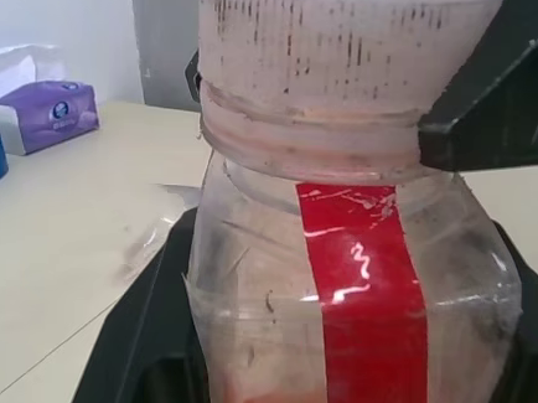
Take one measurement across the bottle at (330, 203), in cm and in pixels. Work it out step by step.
Actual size ≈ 3.9 cm
Opposite edges: (201, 203), (476, 203)
Apparent size = 476 − 201 = 275 px
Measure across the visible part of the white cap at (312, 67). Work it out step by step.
Actual size ≈ 3.2 cm
Opposite edges: (200, 67), (459, 67)
Apparent size = 459 − 200 = 259 px
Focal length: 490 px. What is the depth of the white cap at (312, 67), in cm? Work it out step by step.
Depth = focal length × actual size / apparent size = 490 × 3.2 / 259 = 6.1 cm
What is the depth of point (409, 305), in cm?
5.6
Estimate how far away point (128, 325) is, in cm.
6.3
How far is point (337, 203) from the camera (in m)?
0.061
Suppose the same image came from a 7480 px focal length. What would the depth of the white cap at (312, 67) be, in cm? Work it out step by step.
Depth = focal length × actual size / apparent size = 7480 × 3.2 / 259 = 92.4 cm
